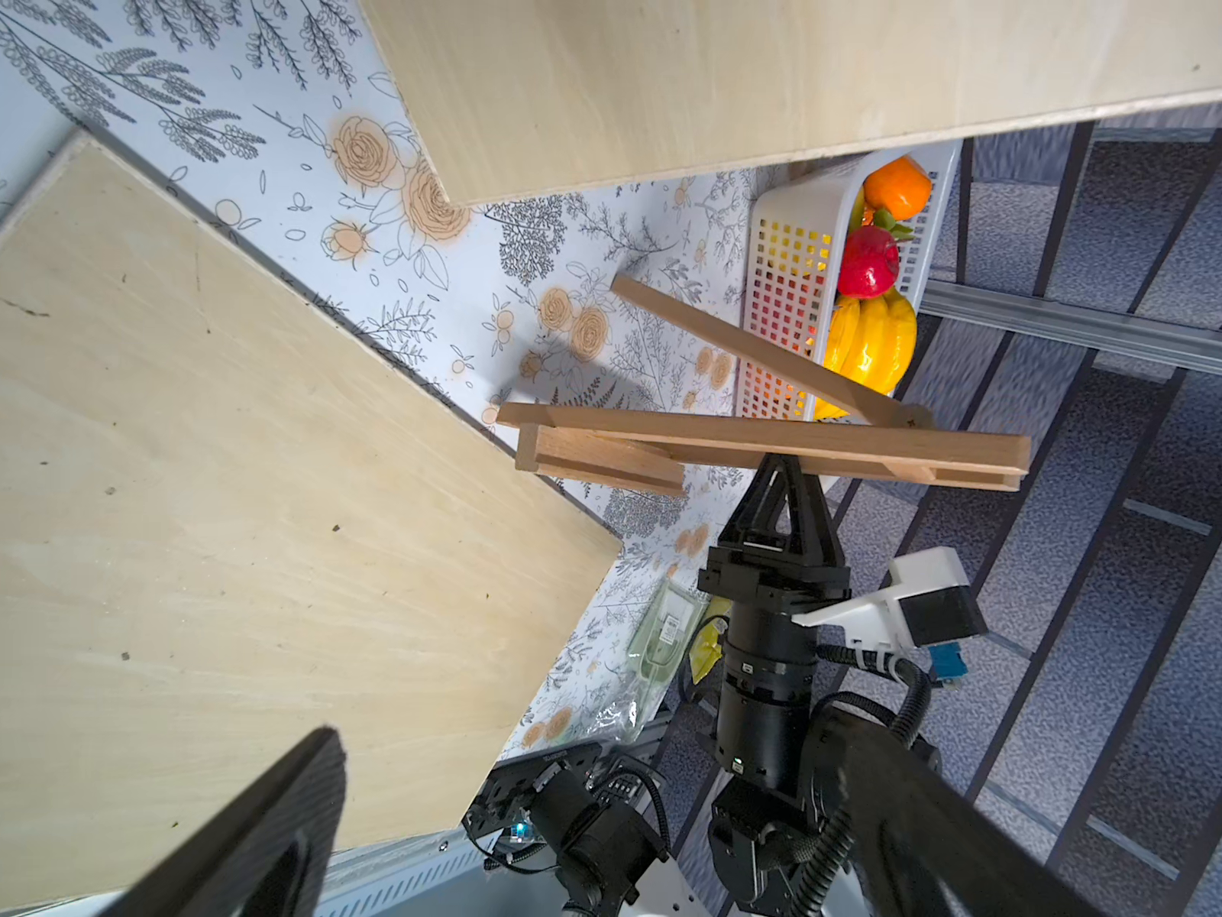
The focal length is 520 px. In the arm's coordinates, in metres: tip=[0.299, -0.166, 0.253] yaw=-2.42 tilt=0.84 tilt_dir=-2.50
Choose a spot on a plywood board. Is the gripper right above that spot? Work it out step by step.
Plywood board: pixel (193, 542)
Going straight down, the gripper lands at: (210, 394)
Offset right in the picture ≈ -0.027 m
Offset up in the picture ≈ -0.063 m
Picture right, in the arm's axes = (cos(yaw), sin(yaw)) = (cos(-2.42), sin(-2.42)) = (-0.751, -0.661)
Picture up, in the arm's axes = (-sin(yaw), cos(yaw)) = (0.661, -0.751)
Move = offset right × picture right + offset up × picture up = -0.027 × (-0.751, -0.661) + (-0.063) × (0.661, -0.751) = (-0.021, 0.065) m
Target = tip + move = (0.299, -0.166) + (-0.021, 0.065) = (0.278, -0.101) m
Length of the move = √((-0.021)² + 0.065²) = 0.068 m
Lined up (within 0.02 m)? 0.068 ≥ 0.02, so no
